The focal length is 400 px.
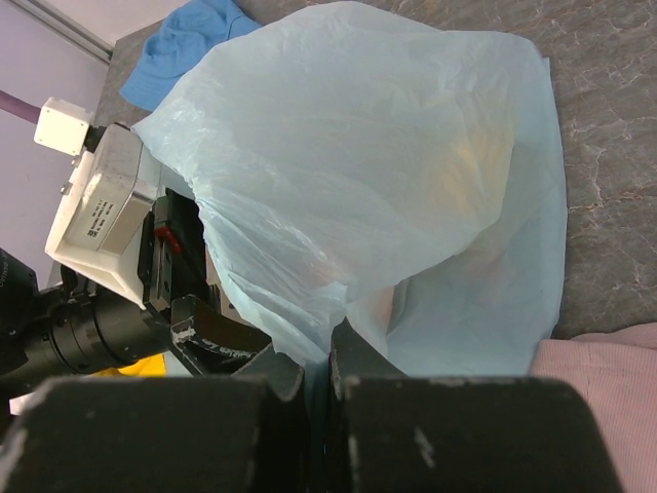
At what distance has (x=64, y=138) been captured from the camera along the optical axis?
0.583ft

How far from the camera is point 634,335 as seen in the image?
0.251 metres

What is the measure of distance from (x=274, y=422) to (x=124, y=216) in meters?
0.149

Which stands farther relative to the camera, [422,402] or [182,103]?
[182,103]

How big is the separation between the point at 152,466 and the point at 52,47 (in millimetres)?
939

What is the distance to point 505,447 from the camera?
31 mm

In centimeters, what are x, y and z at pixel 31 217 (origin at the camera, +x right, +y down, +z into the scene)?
(-53.0, -5.4, 71.3)

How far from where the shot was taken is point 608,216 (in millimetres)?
281

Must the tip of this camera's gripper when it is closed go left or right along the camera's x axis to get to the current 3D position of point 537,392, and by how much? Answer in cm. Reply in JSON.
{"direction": "right", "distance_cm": 2.0}

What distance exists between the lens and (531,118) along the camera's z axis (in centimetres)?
30.9

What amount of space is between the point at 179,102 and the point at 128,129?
3.0 centimetres

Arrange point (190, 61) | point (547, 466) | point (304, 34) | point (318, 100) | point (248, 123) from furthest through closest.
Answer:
point (190, 61), point (304, 34), point (318, 100), point (248, 123), point (547, 466)

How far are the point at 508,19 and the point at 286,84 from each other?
283 mm

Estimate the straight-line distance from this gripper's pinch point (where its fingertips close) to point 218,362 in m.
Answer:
0.069

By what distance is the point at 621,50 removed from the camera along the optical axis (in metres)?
0.302

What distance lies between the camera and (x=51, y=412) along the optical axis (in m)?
0.033

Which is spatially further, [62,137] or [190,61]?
[190,61]

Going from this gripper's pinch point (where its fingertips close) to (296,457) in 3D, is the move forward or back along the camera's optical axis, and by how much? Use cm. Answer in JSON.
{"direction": "back", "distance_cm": 8.9}

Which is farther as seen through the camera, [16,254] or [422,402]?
[16,254]

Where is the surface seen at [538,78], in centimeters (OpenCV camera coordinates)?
(16.7, -13.3, 31.4)

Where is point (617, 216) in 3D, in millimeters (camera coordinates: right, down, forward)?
(203, -22, 278)

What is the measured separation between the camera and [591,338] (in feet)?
0.860

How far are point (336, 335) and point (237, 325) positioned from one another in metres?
0.106

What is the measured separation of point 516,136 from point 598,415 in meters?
0.199

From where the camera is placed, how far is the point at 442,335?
302 millimetres

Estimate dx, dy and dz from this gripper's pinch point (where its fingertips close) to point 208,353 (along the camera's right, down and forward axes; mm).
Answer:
(-51, 27, 33)

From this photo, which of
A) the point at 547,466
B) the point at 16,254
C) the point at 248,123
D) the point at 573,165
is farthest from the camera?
the point at 16,254
